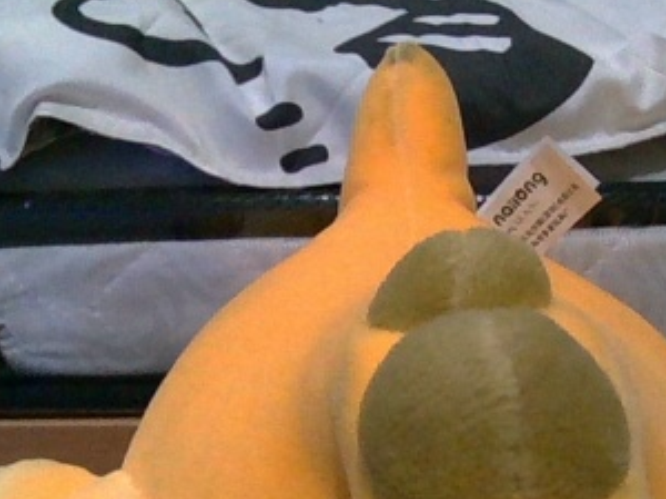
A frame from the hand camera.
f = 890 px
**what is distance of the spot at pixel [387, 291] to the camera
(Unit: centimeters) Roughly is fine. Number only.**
8

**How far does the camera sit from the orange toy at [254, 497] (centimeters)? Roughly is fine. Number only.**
11

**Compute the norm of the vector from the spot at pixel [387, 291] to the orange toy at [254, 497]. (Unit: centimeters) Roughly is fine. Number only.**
4

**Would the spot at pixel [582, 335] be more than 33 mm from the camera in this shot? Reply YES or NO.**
YES

